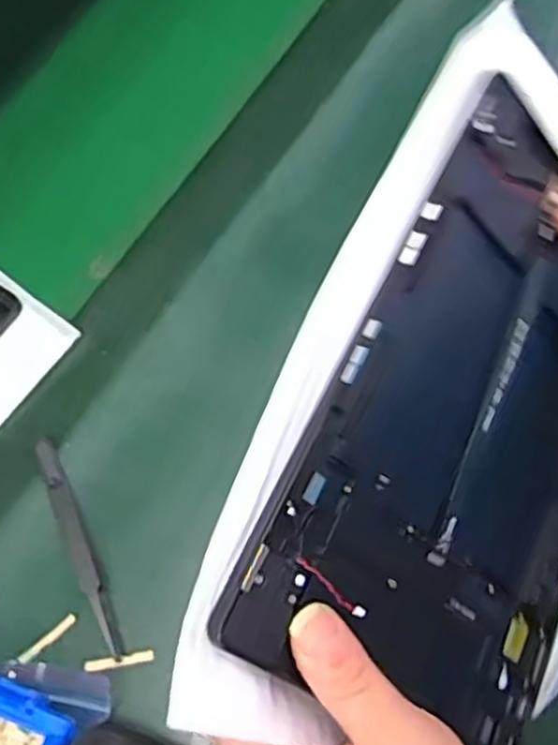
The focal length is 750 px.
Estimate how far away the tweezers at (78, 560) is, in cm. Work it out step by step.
Edges: (41, 440), (120, 657)
Actual size across the line of sight ≈ 11.2 cm
Size in the image = √((120 − 41)² + (657 − 440)²) = 231 px
Depth = focal length × actual size / size in the image = 750 × 11.2 / 231 = 36.4 cm
